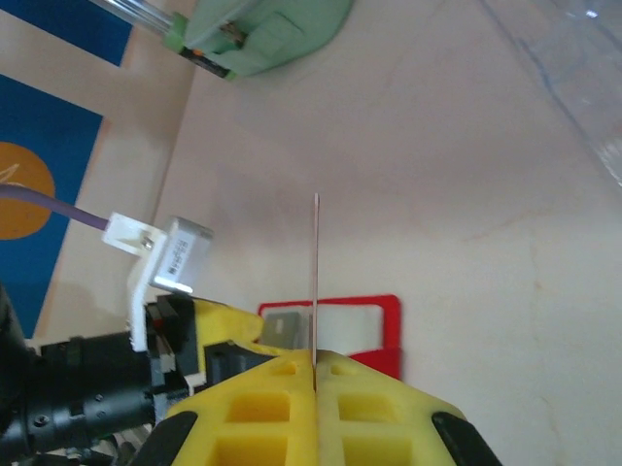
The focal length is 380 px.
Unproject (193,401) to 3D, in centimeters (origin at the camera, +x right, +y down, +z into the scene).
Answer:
(-2.1, 3.0, 6.8)

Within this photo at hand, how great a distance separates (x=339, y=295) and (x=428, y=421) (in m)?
0.207

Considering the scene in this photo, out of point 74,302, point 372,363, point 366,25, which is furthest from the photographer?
point 74,302

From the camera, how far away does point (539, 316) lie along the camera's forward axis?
0.545ft

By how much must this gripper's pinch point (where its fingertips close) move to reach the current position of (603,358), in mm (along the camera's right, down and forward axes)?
(112, 15, 51)

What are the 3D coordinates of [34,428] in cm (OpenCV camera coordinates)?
(-13.5, 9.6, 18.6)

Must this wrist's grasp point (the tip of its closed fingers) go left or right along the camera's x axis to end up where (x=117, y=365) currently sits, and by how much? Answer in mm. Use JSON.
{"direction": "left", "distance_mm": 107}

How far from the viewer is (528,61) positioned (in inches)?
8.04

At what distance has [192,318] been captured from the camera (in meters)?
0.292

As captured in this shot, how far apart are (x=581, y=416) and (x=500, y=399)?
31mm

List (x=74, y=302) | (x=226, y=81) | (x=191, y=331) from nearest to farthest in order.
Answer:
(x=191, y=331) → (x=226, y=81) → (x=74, y=302)

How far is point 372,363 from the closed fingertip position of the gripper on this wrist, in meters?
0.128

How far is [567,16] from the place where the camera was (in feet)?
0.635

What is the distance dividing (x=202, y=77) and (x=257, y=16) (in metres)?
0.410

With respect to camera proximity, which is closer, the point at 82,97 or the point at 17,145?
the point at 17,145

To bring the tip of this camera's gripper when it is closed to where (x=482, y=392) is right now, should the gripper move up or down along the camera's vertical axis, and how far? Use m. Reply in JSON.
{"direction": "down", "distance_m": 0.041}

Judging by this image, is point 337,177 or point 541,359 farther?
point 337,177

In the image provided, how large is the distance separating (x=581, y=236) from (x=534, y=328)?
4.5cm

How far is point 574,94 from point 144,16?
2.634 ft

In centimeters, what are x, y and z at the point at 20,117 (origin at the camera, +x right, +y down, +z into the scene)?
(-48.8, -19.5, 64.0)

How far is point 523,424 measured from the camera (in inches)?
6.28

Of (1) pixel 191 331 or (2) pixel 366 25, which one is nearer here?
(1) pixel 191 331

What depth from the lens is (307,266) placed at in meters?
0.308

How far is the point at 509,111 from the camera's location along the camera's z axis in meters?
0.205

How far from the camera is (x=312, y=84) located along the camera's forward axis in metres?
0.386

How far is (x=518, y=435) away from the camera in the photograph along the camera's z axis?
16.0 cm

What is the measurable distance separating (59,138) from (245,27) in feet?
1.557
